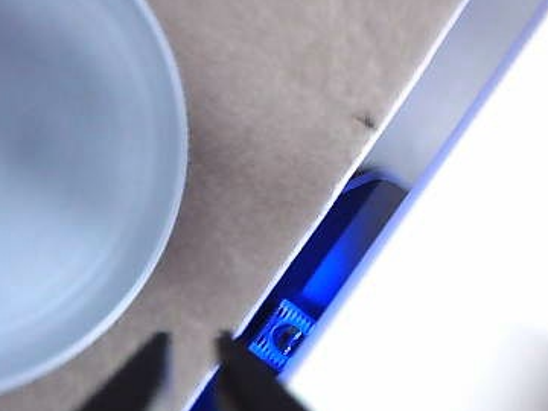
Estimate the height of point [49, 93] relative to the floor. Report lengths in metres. It's 0.000 metres up.
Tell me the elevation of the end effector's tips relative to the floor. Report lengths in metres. I'd estimate 0.158 metres.
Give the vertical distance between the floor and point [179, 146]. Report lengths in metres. Its height is 0.017 metres.
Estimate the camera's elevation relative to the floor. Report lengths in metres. It's 0.281 metres up.
